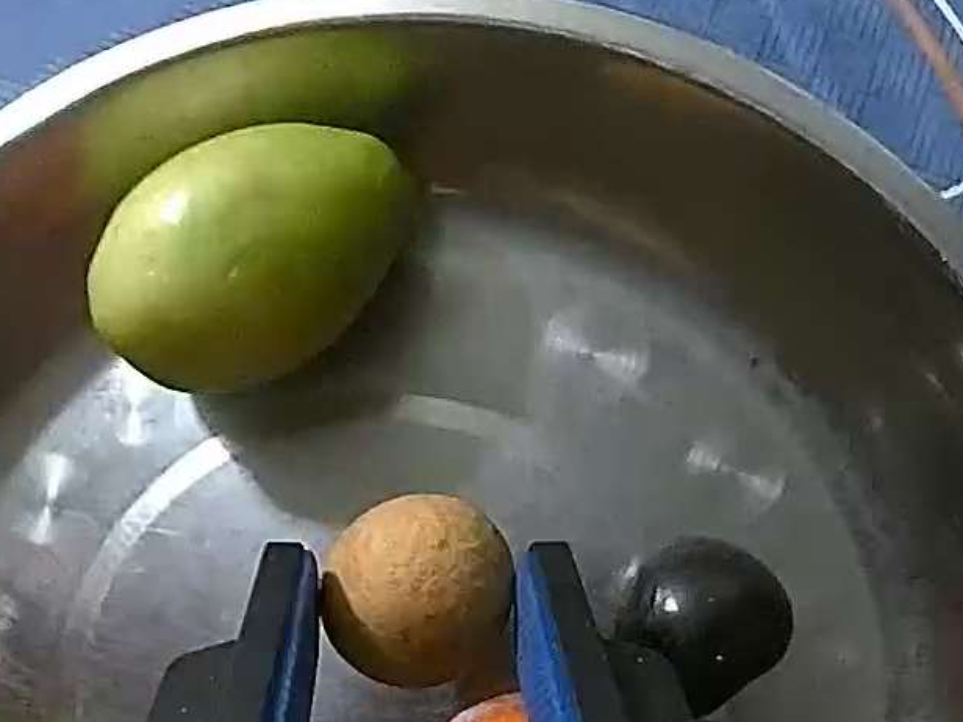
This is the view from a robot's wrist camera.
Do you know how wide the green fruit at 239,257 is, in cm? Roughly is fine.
5
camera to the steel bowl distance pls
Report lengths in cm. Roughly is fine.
16
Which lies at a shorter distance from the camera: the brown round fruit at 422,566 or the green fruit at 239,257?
brown round fruit
